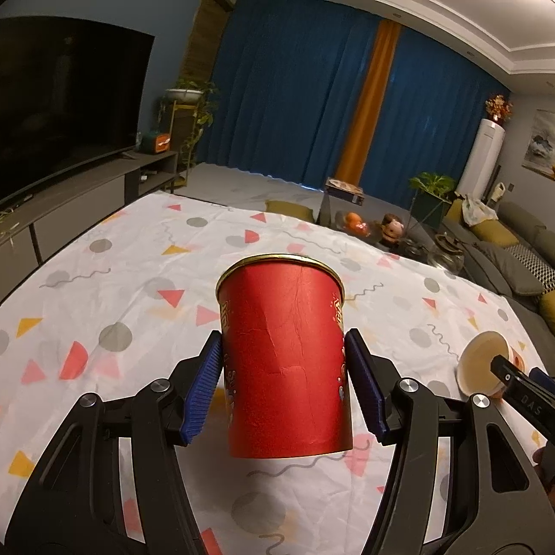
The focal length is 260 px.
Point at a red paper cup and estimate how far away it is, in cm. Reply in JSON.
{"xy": [283, 363], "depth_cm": 8.8}
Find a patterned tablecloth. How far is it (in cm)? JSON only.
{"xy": [117, 299], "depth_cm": 20.4}
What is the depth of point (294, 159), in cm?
278.2
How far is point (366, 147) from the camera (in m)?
2.58
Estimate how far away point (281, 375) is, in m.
0.09
